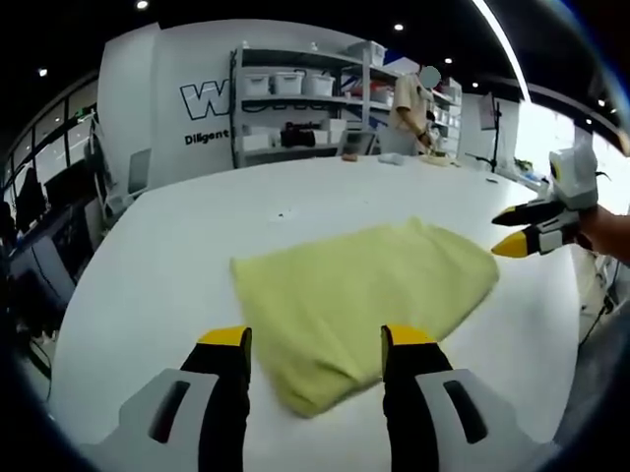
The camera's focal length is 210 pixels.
Judging from the image, how far is the surface at (235, 190) from the surface at (398, 109)? -> 52.4 inches
Looking from the camera, how much further away is the surface at (157, 153) than the surface at (380, 315)? -> 59.3 inches
If I drew a straight line from the surface at (380, 315) to the surface at (190, 178), how long would it be? -> 101.2 inches
Give me the depth of the surface at (157, 261). -> 10.8 inches
At what distance from the camera does the surface at (235, 190) appear? -> 22.8 inches
Depth reading at the surface at (190, 178)? -> 81.4 inches
How far does the camera sit from the surface at (398, 109)? -> 49.5 inches
